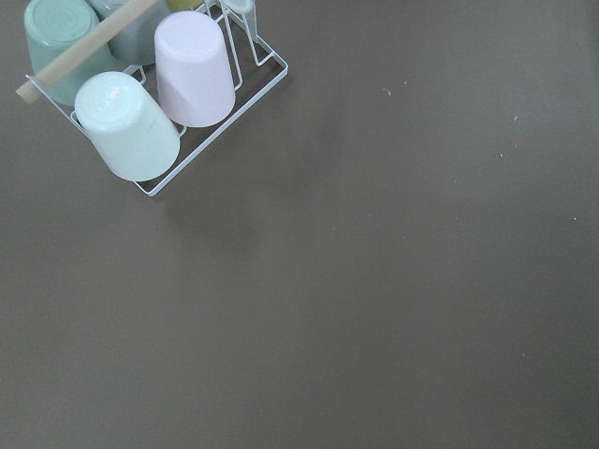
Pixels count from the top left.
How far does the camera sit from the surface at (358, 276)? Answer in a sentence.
The depth is 50.4 cm.
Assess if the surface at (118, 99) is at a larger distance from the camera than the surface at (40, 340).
Nope
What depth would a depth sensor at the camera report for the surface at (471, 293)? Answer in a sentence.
I'd estimate 50.9 cm.
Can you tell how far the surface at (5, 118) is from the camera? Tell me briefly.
Depth: 50.9 cm.
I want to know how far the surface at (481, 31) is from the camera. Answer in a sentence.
I'd estimate 56.9 cm.
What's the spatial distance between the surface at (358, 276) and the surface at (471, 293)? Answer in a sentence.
It's about 13.4 cm.
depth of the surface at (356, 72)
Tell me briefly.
Roughly 54.8 cm.
